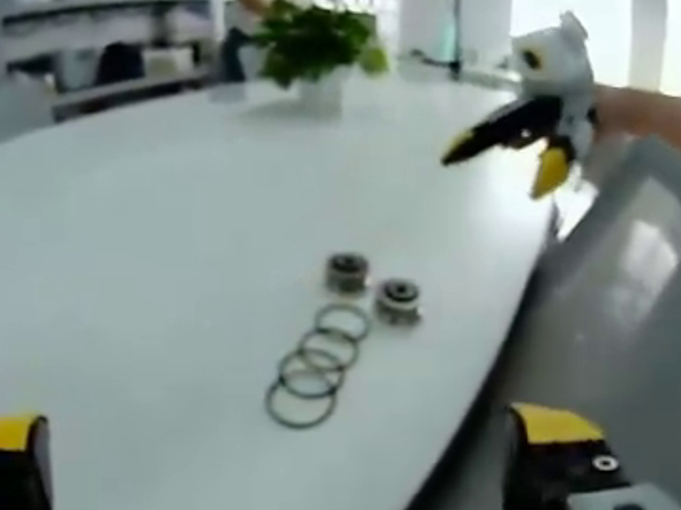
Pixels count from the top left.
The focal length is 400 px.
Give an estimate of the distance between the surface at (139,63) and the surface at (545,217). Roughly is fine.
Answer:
Around 233 cm
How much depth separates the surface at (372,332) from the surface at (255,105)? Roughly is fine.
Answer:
Around 74 cm
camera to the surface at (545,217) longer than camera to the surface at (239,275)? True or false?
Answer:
True
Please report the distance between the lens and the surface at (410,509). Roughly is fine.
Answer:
Around 19 cm
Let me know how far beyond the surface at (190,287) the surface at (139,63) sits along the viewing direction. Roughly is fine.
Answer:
Around 164 cm
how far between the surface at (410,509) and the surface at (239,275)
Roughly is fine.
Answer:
Around 25 cm
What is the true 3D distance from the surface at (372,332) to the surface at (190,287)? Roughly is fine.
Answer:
Around 16 cm
